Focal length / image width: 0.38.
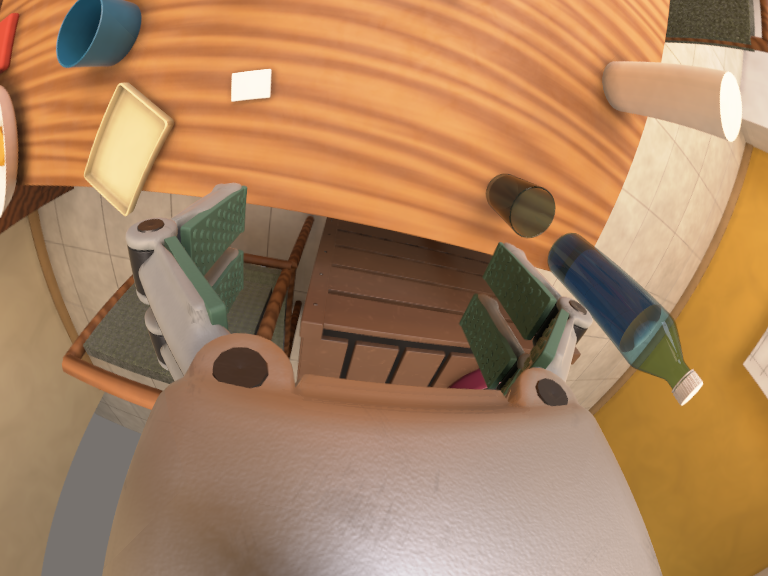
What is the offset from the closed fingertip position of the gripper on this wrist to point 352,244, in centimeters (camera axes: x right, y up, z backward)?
(-5.5, 7.5, -44.2)

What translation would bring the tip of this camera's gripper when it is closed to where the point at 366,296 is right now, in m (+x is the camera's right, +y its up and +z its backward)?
(-0.019, -0.024, -0.309)

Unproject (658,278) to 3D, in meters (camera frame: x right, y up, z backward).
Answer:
(2.126, 0.074, -1.532)

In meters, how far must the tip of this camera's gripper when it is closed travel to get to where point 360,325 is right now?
0.256

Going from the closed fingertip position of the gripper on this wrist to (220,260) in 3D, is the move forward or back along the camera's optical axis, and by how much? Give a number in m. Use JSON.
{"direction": "back", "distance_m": 0.022}

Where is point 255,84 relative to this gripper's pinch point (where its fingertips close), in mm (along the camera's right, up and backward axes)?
(-154, 244, -148)

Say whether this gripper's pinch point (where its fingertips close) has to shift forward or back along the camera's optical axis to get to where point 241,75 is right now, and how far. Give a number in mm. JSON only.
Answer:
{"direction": "forward", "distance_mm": 138}

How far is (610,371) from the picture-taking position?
2144mm

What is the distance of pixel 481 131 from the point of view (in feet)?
1.124

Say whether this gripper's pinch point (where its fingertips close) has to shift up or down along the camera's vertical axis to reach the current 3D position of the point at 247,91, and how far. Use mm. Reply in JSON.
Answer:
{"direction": "up", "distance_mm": 237}

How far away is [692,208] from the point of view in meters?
1.199

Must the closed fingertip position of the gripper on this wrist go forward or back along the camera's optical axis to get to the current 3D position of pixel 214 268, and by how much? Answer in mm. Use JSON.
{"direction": "back", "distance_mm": 27}

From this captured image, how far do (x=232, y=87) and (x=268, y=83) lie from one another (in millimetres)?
50

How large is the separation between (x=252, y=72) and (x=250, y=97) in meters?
0.034

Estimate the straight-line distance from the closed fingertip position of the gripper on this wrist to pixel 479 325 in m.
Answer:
0.061

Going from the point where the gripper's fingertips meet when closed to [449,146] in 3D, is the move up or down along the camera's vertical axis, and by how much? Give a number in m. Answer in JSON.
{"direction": "up", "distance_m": 0.180}

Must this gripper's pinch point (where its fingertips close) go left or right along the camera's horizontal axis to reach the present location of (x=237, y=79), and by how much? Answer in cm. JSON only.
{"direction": "left", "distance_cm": 17.9}

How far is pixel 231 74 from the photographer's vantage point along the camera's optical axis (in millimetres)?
268

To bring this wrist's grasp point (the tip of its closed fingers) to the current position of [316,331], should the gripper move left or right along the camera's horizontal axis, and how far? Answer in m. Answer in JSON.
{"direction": "left", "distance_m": 0.079}

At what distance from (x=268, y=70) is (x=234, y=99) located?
58mm
